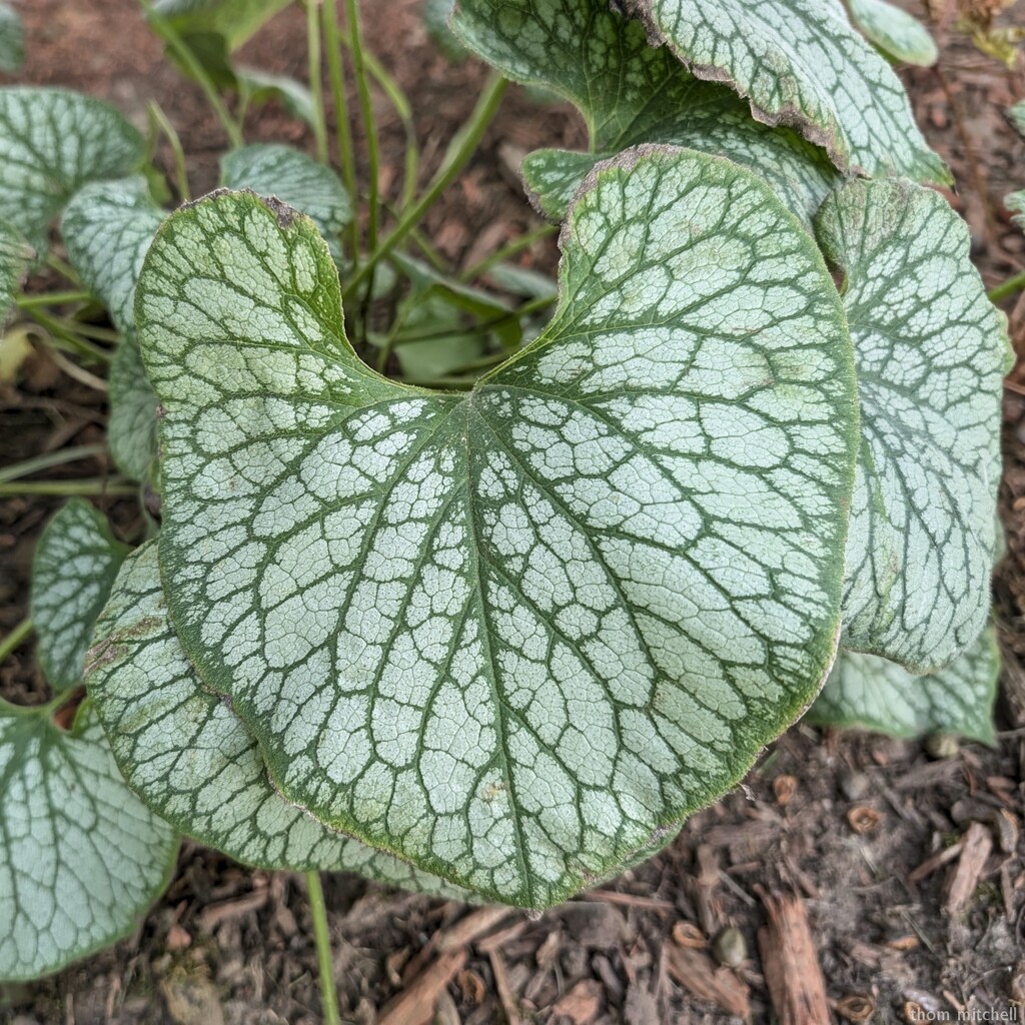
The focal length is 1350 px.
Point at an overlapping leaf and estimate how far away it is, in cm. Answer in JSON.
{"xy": [511, 524], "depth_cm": 25.9}
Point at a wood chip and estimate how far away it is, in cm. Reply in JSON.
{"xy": [969, 867], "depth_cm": 33.7}
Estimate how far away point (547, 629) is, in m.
0.26
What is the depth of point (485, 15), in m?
0.29
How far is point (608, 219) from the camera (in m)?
0.26
